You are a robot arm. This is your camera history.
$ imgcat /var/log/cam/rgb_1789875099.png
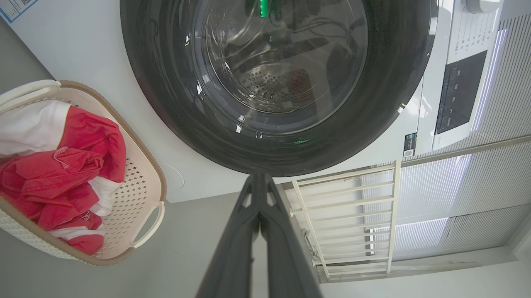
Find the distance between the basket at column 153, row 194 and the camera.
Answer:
0.436 metres
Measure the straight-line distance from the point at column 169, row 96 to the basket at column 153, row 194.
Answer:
0.218 metres
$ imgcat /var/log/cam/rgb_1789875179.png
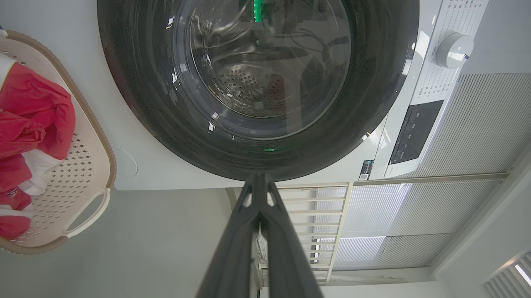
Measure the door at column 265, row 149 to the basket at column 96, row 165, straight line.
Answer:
0.345 metres
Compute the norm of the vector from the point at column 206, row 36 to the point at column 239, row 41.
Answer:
0.061 metres
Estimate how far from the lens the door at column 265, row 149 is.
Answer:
0.421 metres
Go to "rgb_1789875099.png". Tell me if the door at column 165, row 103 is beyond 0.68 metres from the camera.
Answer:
Nope
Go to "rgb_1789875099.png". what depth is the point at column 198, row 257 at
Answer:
0.693 metres
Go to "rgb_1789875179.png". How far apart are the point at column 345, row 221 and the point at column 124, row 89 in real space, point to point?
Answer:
2.148 metres
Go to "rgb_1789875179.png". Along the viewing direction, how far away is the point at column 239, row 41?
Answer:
0.370 metres
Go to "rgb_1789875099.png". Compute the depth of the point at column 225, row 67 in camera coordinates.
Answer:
0.405 metres
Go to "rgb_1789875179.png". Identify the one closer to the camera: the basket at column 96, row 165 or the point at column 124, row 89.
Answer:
The point at column 124, row 89
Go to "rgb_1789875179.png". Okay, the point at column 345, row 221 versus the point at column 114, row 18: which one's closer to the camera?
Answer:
The point at column 114, row 18
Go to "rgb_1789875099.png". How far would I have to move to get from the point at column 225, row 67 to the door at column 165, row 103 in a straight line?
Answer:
0.137 metres
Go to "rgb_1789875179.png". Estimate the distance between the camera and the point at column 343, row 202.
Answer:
1.912 metres
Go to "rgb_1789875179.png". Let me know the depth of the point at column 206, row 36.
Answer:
0.362 metres
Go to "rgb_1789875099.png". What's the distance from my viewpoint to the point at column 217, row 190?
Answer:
0.565 metres
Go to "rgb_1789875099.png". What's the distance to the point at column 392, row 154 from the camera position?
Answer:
0.443 metres
